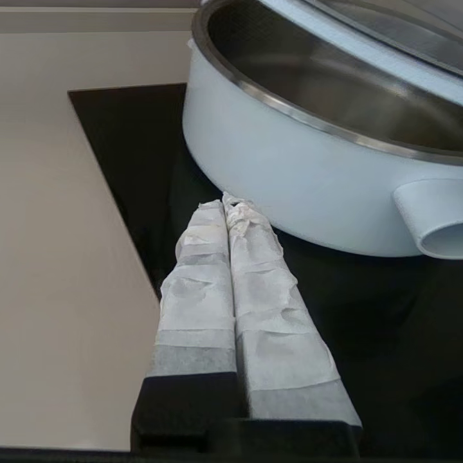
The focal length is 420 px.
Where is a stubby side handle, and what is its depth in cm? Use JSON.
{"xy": [460, 221], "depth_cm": 25.3}
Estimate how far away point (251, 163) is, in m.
0.328
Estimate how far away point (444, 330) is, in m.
0.306
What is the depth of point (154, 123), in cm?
44.3
